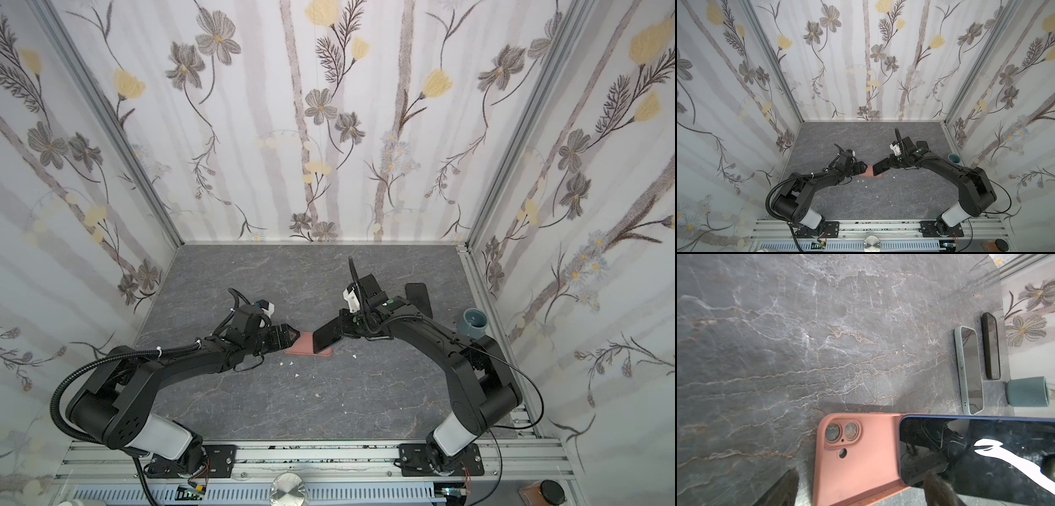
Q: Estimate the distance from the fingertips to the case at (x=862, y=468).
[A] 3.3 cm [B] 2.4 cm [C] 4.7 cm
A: C
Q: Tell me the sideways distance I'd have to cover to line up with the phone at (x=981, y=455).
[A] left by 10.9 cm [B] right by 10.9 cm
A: B
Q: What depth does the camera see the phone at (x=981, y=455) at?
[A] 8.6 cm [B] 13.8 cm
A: B
